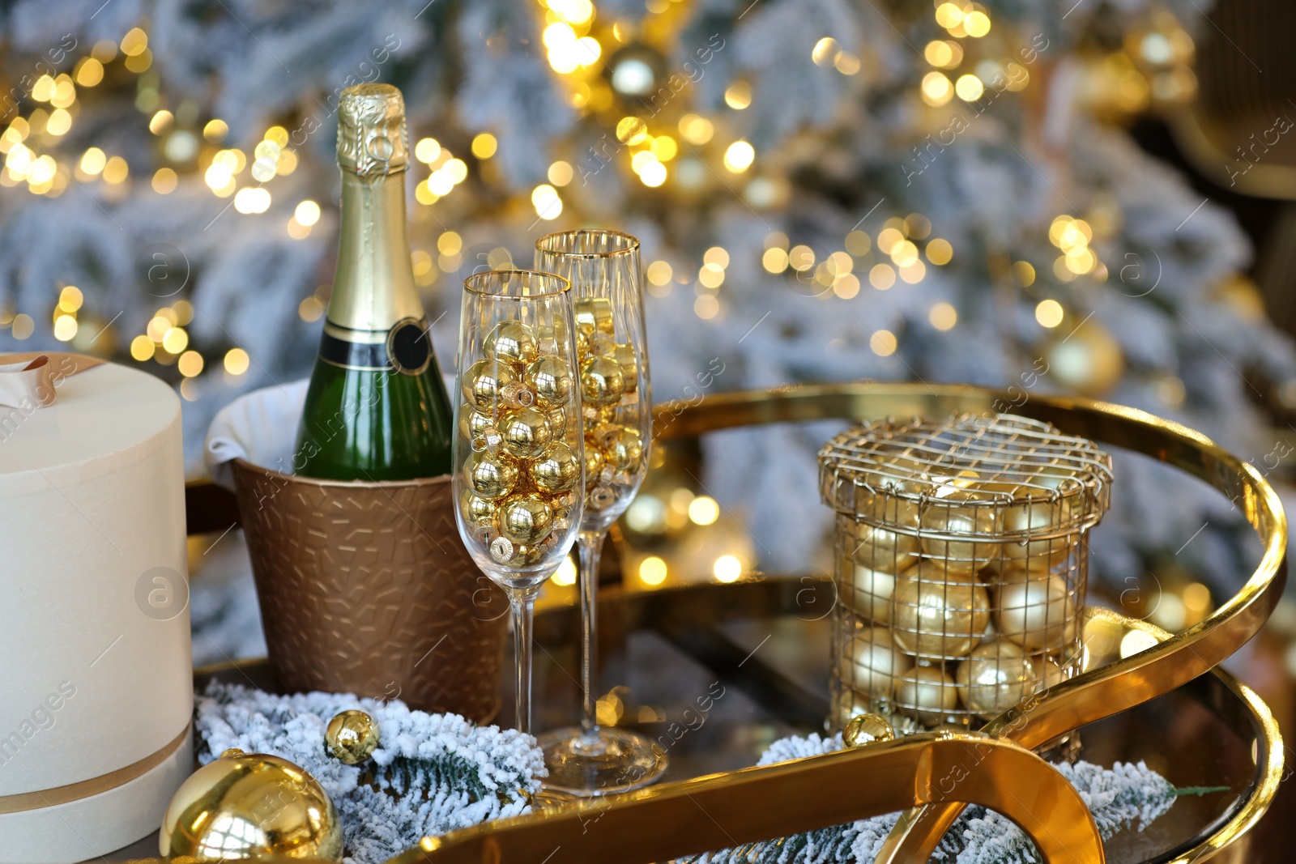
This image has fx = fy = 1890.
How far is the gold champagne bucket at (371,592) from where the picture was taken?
84.8 cm
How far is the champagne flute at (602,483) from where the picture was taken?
85.7 cm
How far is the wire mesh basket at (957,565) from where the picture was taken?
86.4 cm
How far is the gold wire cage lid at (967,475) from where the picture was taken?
87.6 cm
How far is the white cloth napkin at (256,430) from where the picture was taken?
91.7 cm
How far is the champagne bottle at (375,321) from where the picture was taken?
86.5 cm
